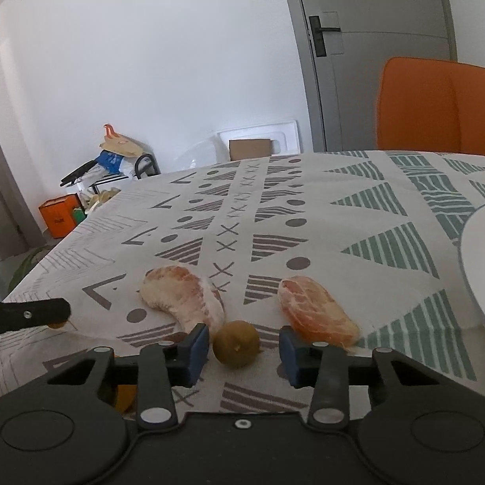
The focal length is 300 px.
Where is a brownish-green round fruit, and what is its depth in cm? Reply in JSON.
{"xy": [237, 344], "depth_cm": 16.1}
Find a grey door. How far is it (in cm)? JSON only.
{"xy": [377, 59], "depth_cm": 113.7}
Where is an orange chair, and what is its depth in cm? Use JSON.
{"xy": [459, 107], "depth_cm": 49.6}
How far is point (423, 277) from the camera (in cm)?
18.6
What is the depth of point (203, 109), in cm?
154.4
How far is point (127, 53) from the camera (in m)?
1.370
